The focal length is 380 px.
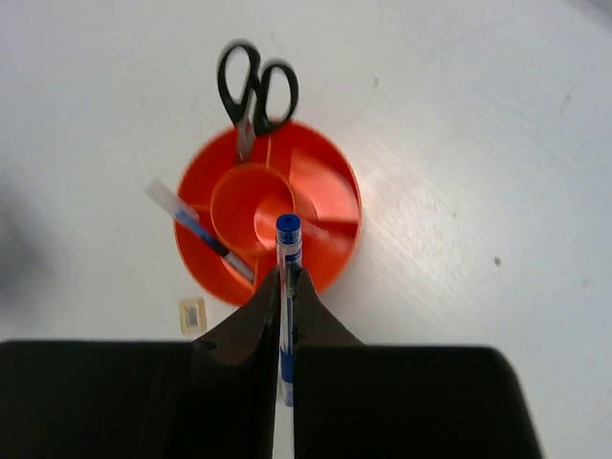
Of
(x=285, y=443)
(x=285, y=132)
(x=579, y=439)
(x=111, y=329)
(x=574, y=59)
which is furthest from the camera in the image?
(x=111, y=329)

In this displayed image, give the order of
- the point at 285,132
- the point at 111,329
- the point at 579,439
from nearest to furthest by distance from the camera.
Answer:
the point at 285,132 < the point at 579,439 < the point at 111,329

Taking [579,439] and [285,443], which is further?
[579,439]

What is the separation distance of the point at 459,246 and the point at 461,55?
0.184 m

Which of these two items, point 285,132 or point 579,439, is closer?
point 285,132

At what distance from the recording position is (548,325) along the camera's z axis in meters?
0.328

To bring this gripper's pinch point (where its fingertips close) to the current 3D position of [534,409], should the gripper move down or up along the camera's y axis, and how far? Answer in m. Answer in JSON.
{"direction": "down", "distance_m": 0.137}

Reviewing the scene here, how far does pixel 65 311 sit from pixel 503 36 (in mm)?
543

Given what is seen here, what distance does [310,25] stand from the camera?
1.281ft

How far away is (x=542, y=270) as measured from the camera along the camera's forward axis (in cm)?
33.2

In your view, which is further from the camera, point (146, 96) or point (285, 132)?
point (146, 96)

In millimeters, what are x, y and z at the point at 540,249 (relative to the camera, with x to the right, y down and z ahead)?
(211, 12, 334)

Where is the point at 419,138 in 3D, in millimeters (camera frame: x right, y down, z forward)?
(109, -94, 361)

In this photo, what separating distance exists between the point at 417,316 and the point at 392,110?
0.200 m

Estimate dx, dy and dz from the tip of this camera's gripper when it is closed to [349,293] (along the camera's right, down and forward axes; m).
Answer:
(0.048, 0.039, 0.213)

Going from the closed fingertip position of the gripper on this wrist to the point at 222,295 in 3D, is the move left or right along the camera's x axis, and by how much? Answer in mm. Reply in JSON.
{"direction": "left", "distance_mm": 60}

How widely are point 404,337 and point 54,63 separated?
0.510m

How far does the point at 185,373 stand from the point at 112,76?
0.493 metres

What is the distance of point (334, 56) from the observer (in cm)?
38.3

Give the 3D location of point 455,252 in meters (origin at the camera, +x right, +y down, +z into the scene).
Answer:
(0.139, 0.016, 0.347)

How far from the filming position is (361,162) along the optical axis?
369 mm

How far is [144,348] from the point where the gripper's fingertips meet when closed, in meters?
0.116

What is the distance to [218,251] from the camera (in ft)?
1.021

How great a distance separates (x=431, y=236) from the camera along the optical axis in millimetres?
352

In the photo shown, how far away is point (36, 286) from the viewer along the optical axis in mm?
432

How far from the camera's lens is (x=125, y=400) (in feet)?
0.101

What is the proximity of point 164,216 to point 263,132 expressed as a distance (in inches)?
7.28
